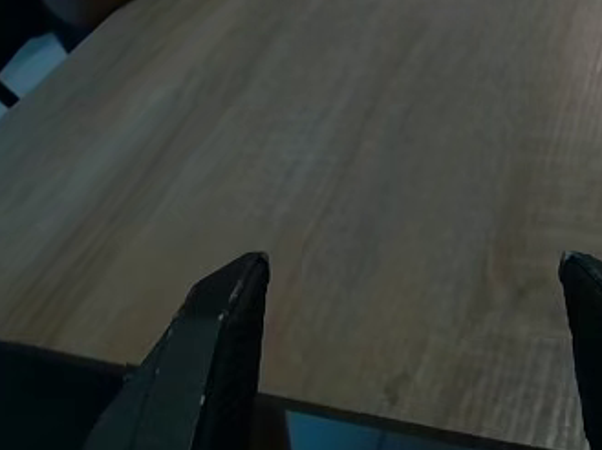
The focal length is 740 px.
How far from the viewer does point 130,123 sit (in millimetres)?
409

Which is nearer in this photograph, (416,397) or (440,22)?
(416,397)

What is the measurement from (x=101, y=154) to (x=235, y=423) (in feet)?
1.074

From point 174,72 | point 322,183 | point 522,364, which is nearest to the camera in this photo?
point 522,364

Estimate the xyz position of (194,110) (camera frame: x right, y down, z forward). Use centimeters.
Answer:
(-5.6, -6.1, 39.6)

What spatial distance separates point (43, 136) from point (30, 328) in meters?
0.162

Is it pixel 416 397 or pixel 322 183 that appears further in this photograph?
pixel 322 183

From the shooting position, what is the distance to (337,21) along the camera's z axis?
1.364ft

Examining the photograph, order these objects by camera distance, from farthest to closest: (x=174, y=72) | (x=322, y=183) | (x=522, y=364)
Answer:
(x=174, y=72), (x=322, y=183), (x=522, y=364)

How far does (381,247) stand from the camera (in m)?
0.268

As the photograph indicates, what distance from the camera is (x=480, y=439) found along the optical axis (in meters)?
0.202

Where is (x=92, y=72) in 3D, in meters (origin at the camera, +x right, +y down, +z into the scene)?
(-0.133, -0.099, 0.480)

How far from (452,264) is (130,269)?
137 mm

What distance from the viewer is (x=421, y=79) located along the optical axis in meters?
0.341

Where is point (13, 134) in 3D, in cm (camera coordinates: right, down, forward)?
(-17.1, -5.5, 45.2)

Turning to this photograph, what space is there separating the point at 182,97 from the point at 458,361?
0.813 feet

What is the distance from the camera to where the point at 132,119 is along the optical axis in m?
0.412

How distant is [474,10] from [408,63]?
51mm

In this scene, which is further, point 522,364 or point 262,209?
point 262,209

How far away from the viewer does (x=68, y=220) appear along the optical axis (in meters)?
0.357

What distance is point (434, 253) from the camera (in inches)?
10.14

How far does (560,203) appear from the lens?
9.96 inches

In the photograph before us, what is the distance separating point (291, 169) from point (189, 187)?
0.167 feet
